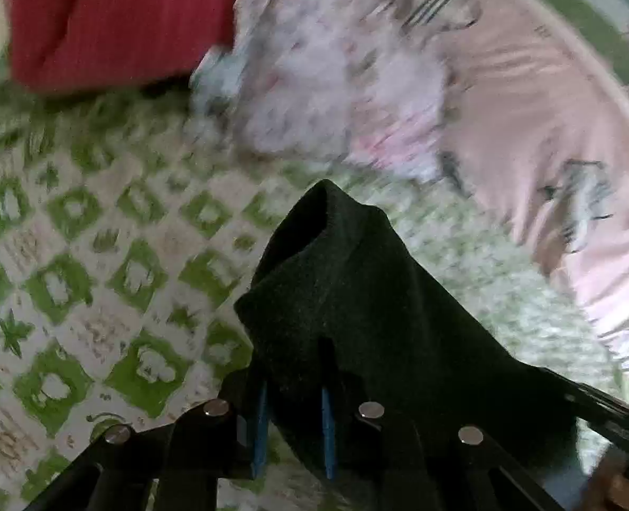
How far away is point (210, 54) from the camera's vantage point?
27.8 cm

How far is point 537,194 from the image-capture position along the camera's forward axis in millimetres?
511

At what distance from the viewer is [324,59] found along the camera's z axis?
1.113 feet

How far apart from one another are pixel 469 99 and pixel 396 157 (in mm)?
226

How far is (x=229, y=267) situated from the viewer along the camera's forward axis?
24.6 cm

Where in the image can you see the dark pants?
(353,308)

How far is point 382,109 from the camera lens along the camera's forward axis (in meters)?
0.410

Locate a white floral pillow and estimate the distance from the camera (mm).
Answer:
(327, 65), 344 mm

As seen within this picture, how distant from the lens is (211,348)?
0.197m

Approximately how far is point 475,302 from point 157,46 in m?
0.495

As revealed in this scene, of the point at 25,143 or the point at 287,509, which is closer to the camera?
the point at 287,509

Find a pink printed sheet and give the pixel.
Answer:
(537, 118)

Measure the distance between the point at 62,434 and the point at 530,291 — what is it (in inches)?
26.27

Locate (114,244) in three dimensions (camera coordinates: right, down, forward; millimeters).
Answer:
(-141, -8, 199)

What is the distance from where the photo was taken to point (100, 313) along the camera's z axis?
167mm

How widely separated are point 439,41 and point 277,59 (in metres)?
0.361

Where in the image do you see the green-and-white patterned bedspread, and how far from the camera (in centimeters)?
(35, 252), 15.7 centimeters

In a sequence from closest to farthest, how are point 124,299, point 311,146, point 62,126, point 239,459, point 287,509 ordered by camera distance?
point 239,459 → point 287,509 → point 124,299 → point 62,126 → point 311,146

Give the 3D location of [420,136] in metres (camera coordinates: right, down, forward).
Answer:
(0.167, -0.185, 0.466)

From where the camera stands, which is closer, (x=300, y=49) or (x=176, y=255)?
(x=176, y=255)

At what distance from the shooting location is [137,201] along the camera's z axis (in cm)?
23.2
